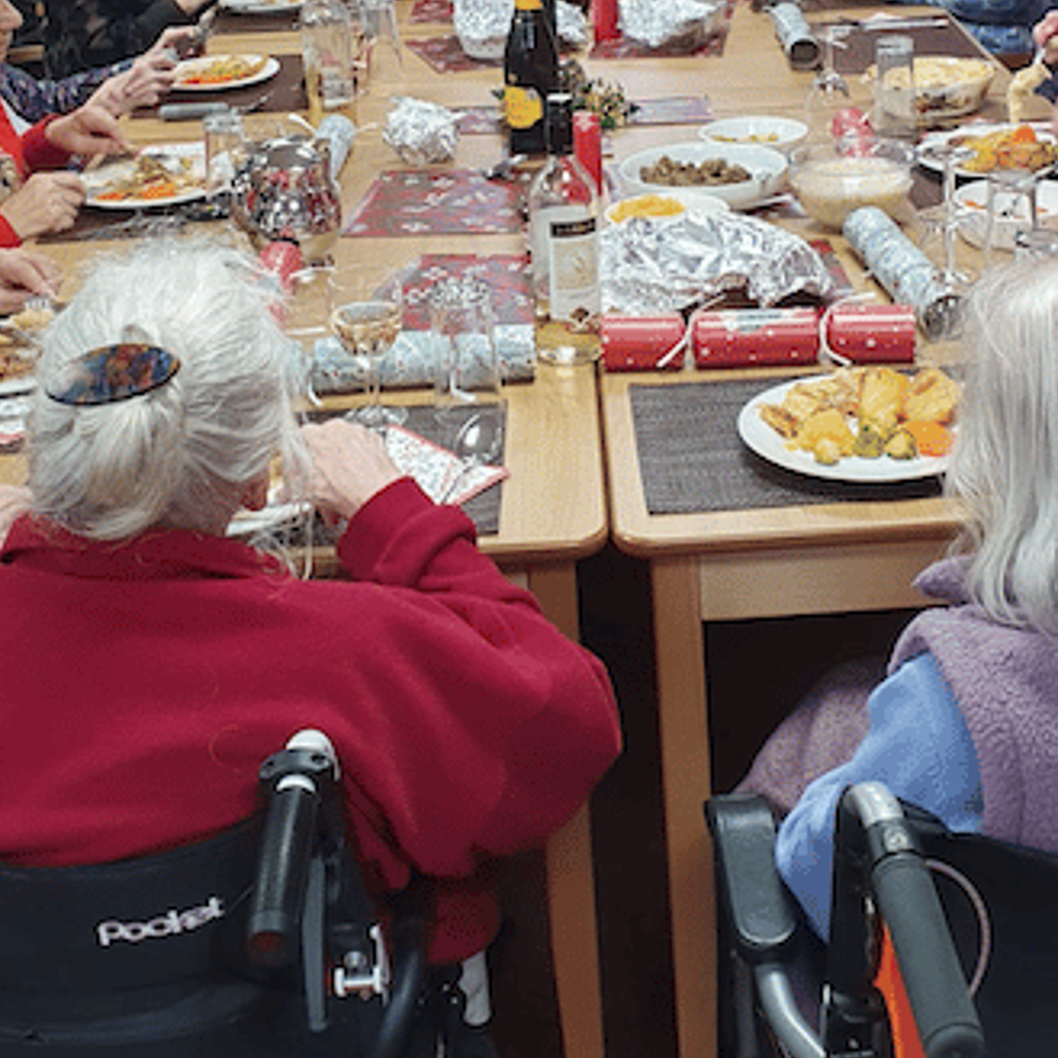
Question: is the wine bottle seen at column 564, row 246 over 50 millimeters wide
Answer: Yes.

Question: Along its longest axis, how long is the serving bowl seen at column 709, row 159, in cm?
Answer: That's around 21.1 centimeters.

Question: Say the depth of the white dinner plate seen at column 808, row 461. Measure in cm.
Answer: Somewhere near 279.5 centimeters.

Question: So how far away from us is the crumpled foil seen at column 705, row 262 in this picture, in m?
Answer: The depth is 3.231 meters.

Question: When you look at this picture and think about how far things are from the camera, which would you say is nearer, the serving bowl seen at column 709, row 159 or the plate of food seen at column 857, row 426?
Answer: I'd say the plate of food.

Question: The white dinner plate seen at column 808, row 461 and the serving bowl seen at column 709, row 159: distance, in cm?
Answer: Best guess: 93.5 centimeters.

